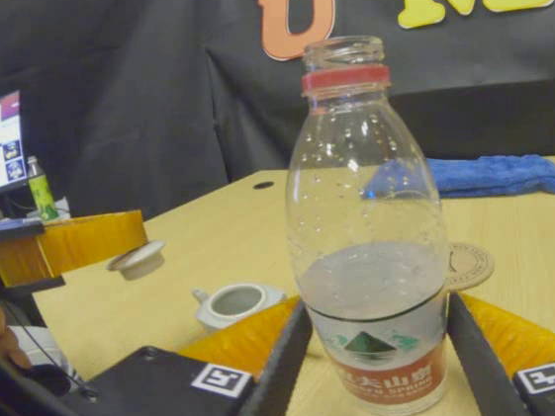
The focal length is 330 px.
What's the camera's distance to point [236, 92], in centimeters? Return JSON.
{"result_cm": 111.1}

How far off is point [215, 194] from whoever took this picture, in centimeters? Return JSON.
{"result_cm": 92.6}

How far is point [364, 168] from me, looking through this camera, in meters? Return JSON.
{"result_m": 0.098}

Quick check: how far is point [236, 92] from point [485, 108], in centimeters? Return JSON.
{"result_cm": 87.4}

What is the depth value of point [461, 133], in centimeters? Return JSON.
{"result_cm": 57.9}

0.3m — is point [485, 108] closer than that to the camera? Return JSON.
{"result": false}

